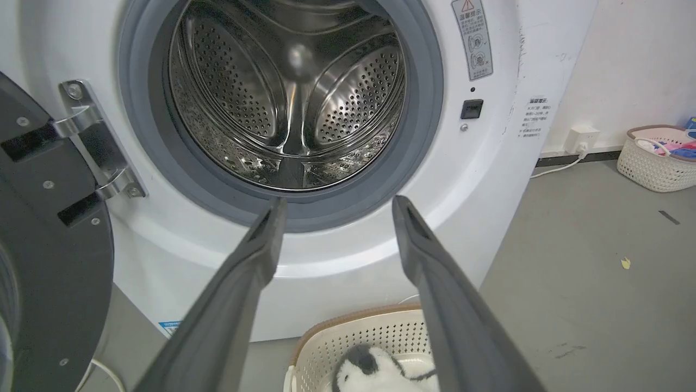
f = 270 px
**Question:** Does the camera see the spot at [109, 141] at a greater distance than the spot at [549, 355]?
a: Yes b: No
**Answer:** b: No

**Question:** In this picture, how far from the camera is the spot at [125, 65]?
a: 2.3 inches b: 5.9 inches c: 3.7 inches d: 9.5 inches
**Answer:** d: 9.5 inches

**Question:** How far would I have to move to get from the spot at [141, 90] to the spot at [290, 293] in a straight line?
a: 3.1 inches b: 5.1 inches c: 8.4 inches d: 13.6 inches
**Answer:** d: 13.6 inches

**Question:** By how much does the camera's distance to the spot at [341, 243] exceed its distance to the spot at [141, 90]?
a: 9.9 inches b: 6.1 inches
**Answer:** b: 6.1 inches

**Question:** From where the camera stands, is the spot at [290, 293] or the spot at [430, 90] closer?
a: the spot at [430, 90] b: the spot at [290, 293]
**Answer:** a: the spot at [430, 90]

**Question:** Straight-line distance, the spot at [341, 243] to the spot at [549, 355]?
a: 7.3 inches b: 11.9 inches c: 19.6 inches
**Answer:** c: 19.6 inches

